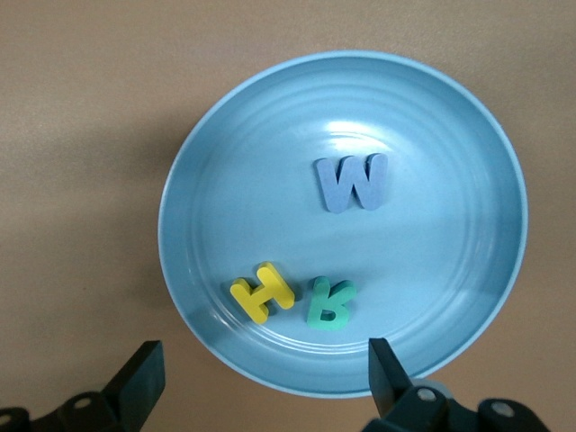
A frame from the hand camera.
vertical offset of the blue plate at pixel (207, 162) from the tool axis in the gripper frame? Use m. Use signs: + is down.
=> -0.086
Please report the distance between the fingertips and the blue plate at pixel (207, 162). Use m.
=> 0.097
